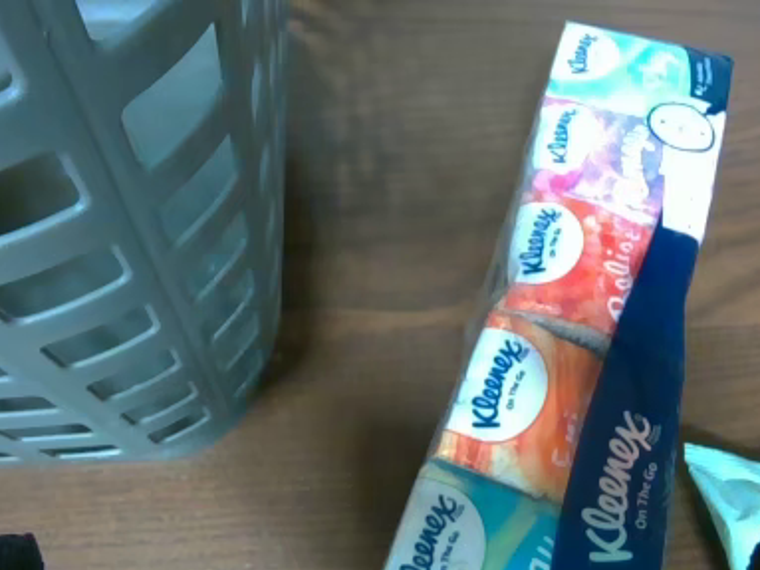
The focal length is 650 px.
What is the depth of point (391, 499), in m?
0.24
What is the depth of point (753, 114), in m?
0.33
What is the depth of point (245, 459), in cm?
24.3
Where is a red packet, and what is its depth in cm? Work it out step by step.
Location: (516, 414)
Edge pixels: (463, 381), (579, 426)
Span in pixels = sqrt((579 - 463)^2 + (426 - 381)^2) = 124 px
Real span ≈ 3.6 cm
Distance = focal length * real span / span in pixels = 650 * 3.6 / 124 = 18.9 cm
